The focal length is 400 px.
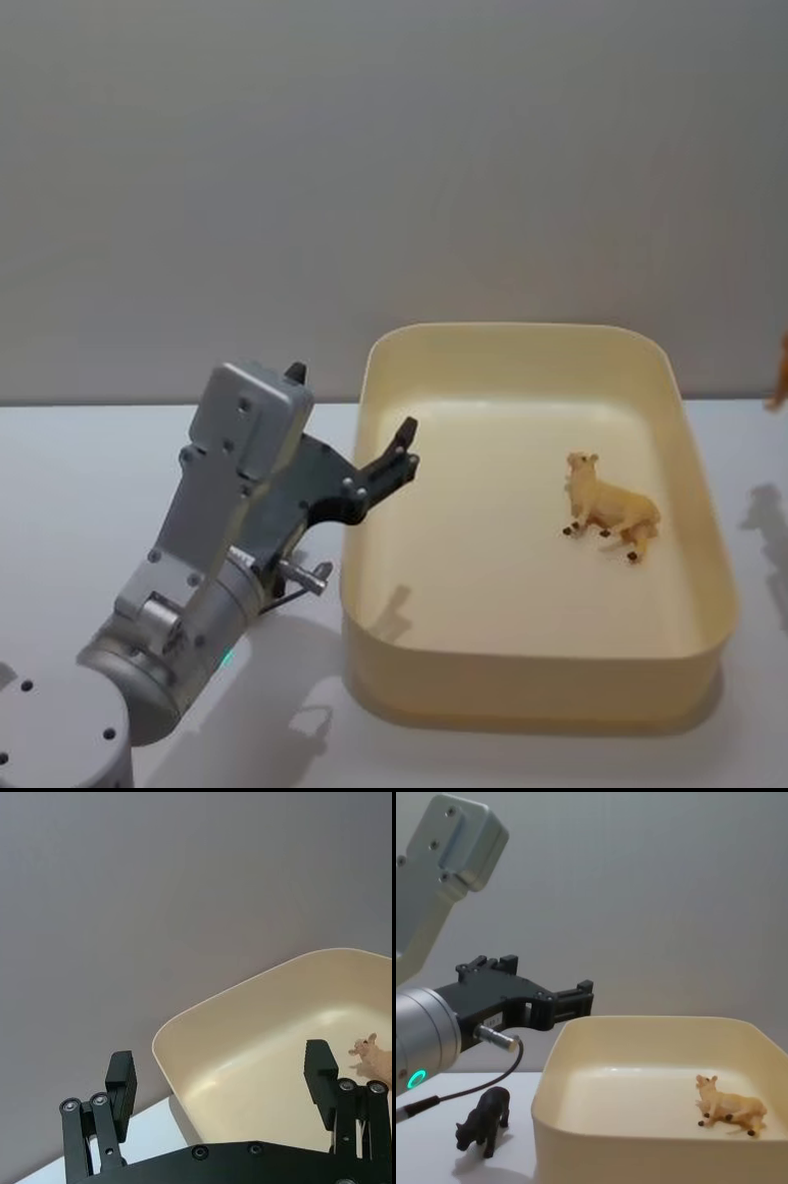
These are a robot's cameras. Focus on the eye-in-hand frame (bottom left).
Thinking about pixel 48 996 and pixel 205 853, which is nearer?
pixel 48 996

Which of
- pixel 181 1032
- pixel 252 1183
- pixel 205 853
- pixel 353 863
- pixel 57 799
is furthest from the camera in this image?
pixel 353 863

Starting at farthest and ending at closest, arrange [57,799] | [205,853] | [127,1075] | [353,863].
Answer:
[353,863], [205,853], [57,799], [127,1075]

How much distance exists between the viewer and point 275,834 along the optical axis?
399mm

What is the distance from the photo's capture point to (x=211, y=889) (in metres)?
0.387

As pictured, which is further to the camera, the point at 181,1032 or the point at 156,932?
the point at 181,1032

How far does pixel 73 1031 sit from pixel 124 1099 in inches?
8.79

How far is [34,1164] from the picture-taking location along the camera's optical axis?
392mm

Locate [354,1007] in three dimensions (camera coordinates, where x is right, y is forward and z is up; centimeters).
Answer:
(17.6, 44.4, -2.2)

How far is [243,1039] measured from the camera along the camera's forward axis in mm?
437

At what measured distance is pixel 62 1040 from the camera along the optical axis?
1.208 feet

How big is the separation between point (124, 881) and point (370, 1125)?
0.279 m

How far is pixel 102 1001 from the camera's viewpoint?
1.225 ft

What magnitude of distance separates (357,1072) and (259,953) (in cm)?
15.3

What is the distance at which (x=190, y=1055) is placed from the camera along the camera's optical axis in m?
0.413

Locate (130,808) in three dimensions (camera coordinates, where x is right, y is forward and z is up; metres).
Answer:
(-0.055, 0.333, 0.151)

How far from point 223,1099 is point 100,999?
152 mm

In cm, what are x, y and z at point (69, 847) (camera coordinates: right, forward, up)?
(-10.3, 32.2, 11.4)

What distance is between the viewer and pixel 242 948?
422 millimetres

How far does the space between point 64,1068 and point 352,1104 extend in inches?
11.47

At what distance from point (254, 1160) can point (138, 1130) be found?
304 millimetres

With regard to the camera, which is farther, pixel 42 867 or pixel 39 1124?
pixel 39 1124

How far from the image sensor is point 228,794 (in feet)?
1.202
